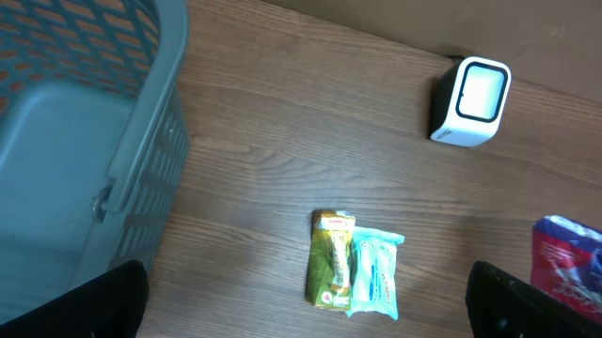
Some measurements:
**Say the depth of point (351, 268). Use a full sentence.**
The distance between the lens and point (351, 268) is 0.442 m.

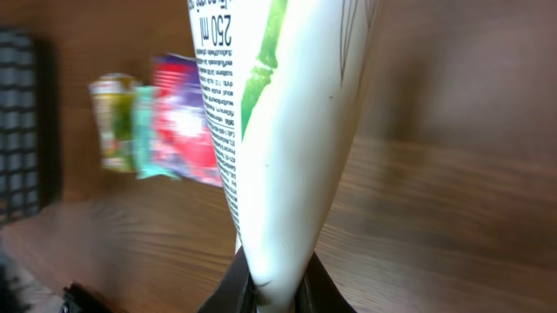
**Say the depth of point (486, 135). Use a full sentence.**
The distance between the lens and point (486, 135) is 0.207 m.

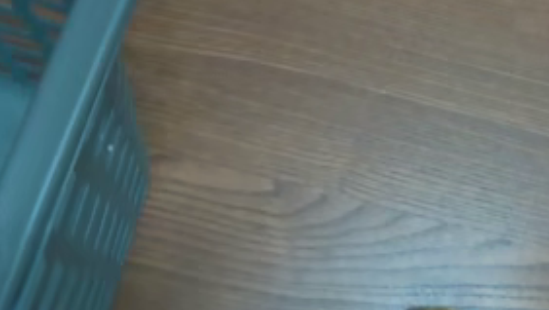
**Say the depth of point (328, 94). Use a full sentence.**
The distance between the lens and point (328, 94) is 0.498 m.

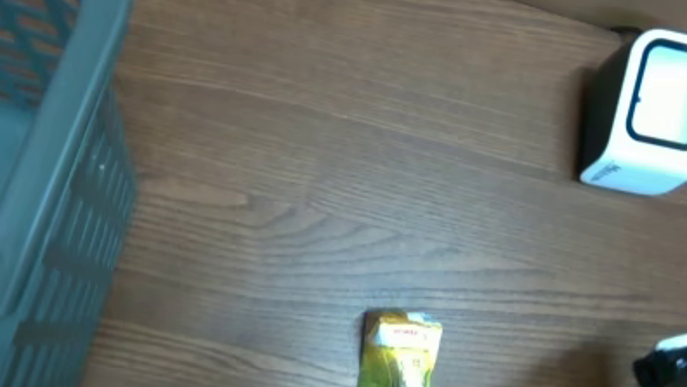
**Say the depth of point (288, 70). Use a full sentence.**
The distance between the lens and point (288, 70) is 0.508 m.

